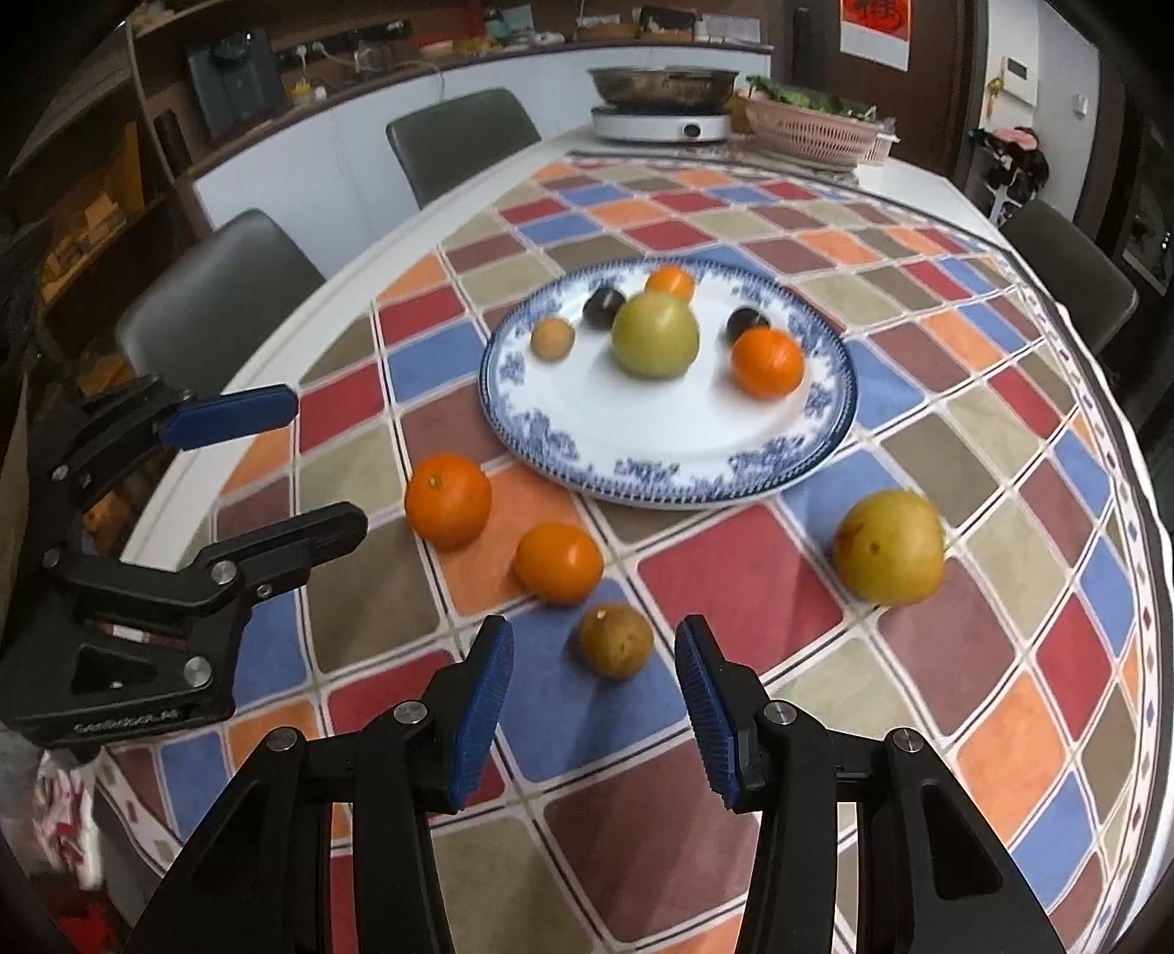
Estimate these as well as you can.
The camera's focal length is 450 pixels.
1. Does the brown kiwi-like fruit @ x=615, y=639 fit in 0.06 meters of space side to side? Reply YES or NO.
YES
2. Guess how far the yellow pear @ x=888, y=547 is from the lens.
It's 13.8 centimeters away.
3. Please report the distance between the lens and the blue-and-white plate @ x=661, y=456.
The depth is 21.0 centimeters.
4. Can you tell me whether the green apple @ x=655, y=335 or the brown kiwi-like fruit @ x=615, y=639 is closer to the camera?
The brown kiwi-like fruit is nearer the lens.
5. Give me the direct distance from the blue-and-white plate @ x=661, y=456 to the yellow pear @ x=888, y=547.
Roughly 11.1 centimeters.
